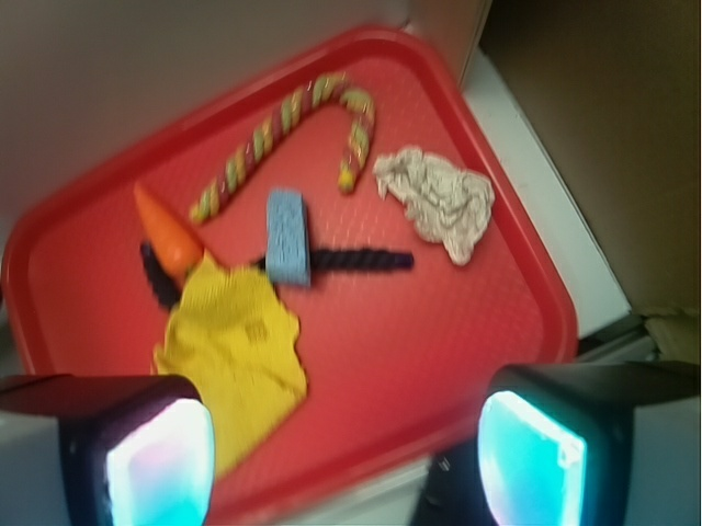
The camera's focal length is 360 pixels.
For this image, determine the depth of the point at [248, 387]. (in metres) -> Around 0.265 meters
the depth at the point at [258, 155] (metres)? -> Around 0.275 meters
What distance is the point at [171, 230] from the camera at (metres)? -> Around 0.273 meters
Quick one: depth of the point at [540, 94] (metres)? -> Around 0.241 meters
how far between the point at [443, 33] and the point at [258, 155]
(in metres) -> Around 0.157 meters
